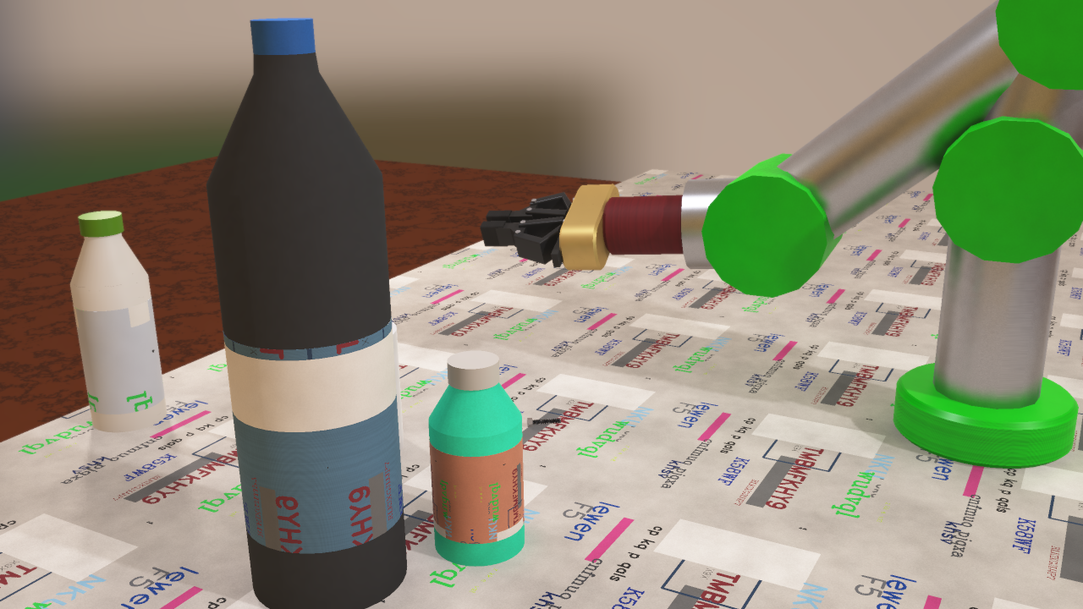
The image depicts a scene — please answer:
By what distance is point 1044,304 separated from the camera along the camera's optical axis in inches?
27.78

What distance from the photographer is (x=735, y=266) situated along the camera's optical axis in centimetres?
78.7

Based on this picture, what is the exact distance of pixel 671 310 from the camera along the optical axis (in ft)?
3.457

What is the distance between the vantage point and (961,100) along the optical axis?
68.4 cm

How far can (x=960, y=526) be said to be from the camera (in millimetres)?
640

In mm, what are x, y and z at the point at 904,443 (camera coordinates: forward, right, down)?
(753, 265, 101)

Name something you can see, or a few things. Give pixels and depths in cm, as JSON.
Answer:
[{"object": "bottle", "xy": [476, 465], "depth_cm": 58.6}]

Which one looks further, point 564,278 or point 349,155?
point 564,278

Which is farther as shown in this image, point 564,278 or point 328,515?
point 564,278

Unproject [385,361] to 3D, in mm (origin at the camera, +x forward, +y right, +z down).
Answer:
(546, -83, 30)

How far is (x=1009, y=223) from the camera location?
0.670 meters

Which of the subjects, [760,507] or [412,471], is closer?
[760,507]

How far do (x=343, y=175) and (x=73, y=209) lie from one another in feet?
16.671

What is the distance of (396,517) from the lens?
57.6 cm

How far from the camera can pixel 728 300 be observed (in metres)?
1.083

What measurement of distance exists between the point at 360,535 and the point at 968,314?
0.442 m

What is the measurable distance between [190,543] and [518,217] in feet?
1.269

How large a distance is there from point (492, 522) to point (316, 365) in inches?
5.97
